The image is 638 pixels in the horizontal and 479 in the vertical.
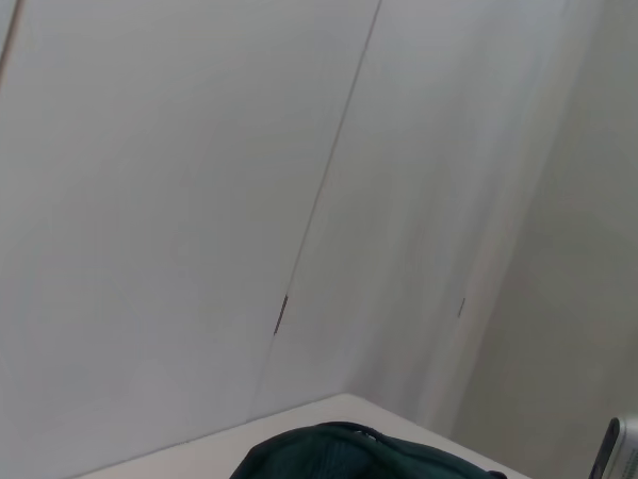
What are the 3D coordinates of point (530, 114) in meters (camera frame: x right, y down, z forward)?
(0.418, -0.247, 1.299)

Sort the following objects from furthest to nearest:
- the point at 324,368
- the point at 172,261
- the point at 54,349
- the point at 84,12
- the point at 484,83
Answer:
the point at 484,83, the point at 324,368, the point at 172,261, the point at 54,349, the point at 84,12

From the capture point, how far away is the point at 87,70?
378mm

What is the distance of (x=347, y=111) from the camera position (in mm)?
660

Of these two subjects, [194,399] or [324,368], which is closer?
[194,399]

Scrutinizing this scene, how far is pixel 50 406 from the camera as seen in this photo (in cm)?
43.5

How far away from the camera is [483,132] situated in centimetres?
106.6

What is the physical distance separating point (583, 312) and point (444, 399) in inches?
15.86

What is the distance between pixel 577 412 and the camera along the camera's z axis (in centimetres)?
153.0

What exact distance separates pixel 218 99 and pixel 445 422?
1.216 metres

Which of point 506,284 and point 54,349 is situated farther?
point 506,284

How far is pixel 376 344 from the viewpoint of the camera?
94.6 cm

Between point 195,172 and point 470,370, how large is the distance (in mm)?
1254

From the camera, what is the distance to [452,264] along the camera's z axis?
3.769 ft

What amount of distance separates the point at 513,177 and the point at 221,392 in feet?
3.015

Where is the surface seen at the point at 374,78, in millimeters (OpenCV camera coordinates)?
(58, -170, 687)

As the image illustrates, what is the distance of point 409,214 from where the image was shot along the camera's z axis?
0.898m

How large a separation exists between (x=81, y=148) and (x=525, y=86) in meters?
0.987

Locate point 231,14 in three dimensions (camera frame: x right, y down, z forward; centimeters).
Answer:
(-6.3, -16.2, 46.9)

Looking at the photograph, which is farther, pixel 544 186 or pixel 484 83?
pixel 544 186

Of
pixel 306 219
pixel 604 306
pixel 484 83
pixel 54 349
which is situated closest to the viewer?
pixel 54 349

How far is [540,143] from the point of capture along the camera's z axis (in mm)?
1459

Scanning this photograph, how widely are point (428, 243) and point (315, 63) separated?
1.596ft
